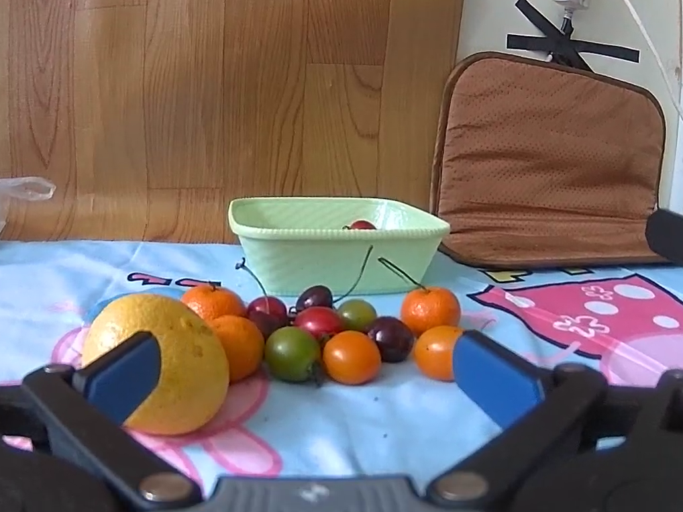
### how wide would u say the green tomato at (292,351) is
The breadth of the green tomato at (292,351) is about 0.029m.

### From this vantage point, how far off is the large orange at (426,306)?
The distance from the camera to the large orange at (426,306) comes out to 0.303m.

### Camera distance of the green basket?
Measured from the camera, the green basket is 0.356m away.

